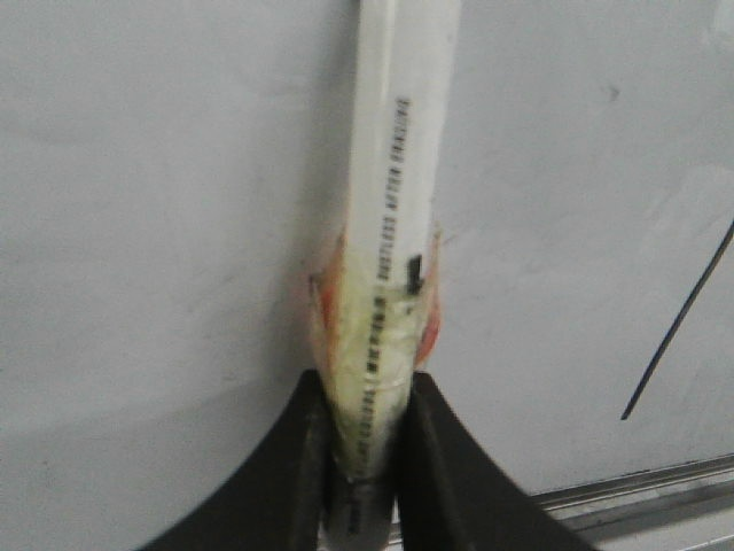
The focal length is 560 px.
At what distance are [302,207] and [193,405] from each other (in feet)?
0.170

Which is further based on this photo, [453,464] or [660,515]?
[660,515]

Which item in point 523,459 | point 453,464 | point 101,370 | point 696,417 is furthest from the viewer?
point 696,417

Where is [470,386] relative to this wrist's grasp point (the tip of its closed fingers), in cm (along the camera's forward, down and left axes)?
(3.6, 0.3, -2.8)

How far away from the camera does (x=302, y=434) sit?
0.086 meters

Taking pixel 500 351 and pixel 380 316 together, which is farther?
pixel 500 351

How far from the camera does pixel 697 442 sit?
0.693ft

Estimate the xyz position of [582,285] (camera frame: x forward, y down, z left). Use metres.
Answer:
(0.146, 0.008, -0.055)

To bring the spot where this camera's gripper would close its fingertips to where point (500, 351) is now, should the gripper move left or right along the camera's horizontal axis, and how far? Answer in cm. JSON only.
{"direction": "right", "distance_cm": 3.5}

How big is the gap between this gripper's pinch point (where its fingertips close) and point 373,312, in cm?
3.0

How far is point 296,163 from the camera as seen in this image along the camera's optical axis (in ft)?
0.341

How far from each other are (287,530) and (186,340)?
0.197 feet

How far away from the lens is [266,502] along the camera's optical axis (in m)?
0.070

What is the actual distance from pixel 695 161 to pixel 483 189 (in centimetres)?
5.7

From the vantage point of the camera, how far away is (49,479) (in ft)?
0.401

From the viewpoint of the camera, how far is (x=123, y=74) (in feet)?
0.290

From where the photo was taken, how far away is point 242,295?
0.114 metres

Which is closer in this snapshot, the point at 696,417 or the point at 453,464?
the point at 453,464

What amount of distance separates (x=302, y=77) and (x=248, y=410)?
0.076m

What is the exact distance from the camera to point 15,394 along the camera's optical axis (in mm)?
110

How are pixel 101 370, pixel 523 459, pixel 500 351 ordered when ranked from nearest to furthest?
pixel 101 370 → pixel 500 351 → pixel 523 459

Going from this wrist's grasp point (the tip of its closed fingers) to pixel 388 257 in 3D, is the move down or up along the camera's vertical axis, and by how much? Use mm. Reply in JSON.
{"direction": "up", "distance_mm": 32}

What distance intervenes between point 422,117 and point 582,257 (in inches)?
2.84

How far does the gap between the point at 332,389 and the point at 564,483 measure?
0.133 metres

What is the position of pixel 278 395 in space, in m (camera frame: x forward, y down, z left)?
(0.131, 0.033, 0.021)

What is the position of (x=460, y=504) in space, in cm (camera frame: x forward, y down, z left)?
(7.1, 3.1, -1.2)

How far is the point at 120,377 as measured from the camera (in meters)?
0.115
